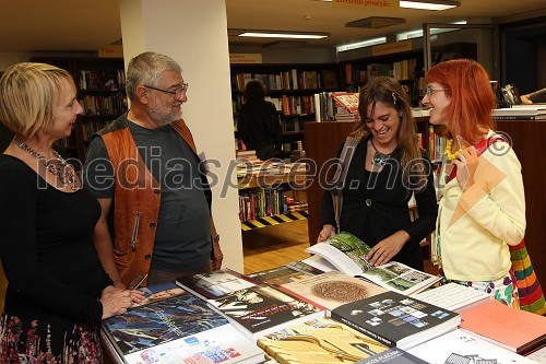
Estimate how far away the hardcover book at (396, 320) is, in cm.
108.0
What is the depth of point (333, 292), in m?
1.312
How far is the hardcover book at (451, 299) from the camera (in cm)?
124.5
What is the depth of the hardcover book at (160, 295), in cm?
137.0
